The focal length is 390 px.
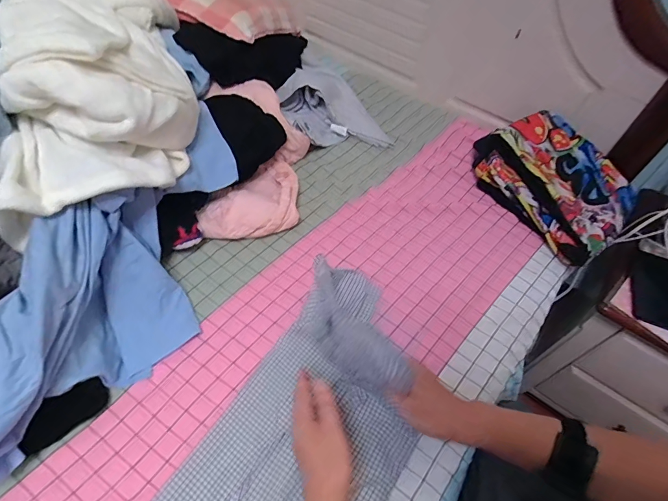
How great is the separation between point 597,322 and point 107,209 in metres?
0.887

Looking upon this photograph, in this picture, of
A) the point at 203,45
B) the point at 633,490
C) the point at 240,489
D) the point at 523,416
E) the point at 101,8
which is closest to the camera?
the point at 633,490

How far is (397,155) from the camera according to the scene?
36.78 inches

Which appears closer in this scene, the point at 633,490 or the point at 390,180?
the point at 633,490

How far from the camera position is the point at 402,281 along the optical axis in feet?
2.325

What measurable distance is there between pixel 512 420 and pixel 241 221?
1.761ft

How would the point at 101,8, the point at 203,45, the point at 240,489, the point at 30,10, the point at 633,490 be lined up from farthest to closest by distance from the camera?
the point at 203,45 → the point at 101,8 → the point at 30,10 → the point at 240,489 → the point at 633,490

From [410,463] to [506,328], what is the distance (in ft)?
0.926

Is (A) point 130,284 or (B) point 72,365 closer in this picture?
(B) point 72,365

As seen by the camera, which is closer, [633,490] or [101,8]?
[633,490]

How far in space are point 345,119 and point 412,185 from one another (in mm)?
248

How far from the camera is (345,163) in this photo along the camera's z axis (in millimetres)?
910

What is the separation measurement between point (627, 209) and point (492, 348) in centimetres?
44.7

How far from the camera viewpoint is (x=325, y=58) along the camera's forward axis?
4.052ft

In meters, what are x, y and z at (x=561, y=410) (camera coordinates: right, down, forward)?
(0.591, 0.414, 1.003)

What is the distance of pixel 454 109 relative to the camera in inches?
42.46

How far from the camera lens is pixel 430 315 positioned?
26.39 inches

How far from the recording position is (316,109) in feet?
3.091

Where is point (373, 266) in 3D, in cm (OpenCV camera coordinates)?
(7.6, 3.0, 73.3)

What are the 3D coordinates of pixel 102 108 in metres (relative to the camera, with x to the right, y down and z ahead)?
(-0.307, -0.188, 0.514)

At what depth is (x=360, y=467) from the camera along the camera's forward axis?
517mm

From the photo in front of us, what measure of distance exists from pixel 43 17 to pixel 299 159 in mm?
503

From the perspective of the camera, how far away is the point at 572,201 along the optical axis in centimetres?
75.2
